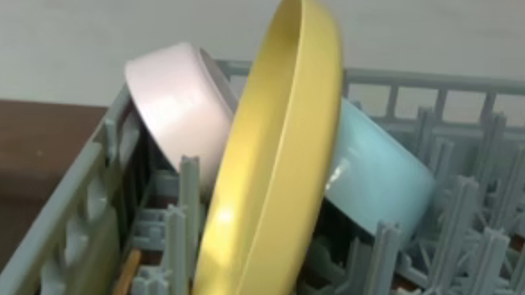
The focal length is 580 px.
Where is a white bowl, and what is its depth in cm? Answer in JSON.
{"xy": [183, 102], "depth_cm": 36.4}
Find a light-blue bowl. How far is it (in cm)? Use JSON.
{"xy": [381, 168], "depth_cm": 32.0}
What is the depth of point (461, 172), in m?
0.484
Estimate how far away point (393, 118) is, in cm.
48.4
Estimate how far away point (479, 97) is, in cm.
53.5
